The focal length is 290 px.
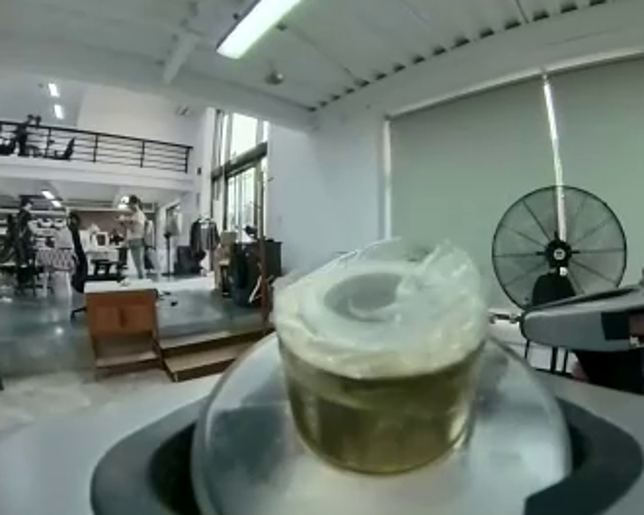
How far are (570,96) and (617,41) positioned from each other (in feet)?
2.00

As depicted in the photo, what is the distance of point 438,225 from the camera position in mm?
2788

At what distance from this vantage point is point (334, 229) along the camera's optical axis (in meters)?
3.67

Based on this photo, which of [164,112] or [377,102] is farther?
[164,112]

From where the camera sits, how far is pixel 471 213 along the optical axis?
8.253ft

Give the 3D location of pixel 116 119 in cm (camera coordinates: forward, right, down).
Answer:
(474.8, -392.5, -242.0)

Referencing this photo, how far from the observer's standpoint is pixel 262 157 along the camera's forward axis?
5.22 m

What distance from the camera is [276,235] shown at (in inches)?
184.95

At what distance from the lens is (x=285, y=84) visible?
310.4 cm

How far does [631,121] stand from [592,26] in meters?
0.84

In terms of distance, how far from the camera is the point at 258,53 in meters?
2.48

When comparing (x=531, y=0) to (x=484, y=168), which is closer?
(x=531, y=0)

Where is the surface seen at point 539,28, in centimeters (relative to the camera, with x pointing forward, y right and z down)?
(157.8, 172.7, -189.5)

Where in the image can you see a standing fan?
[561,244]

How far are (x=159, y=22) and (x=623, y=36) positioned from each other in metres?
3.74

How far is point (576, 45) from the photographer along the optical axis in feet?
4.74

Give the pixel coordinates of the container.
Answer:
[379, 375]

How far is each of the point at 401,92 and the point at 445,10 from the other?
1.09 m

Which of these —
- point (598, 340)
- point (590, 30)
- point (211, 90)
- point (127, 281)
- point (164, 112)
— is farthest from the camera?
point (164, 112)
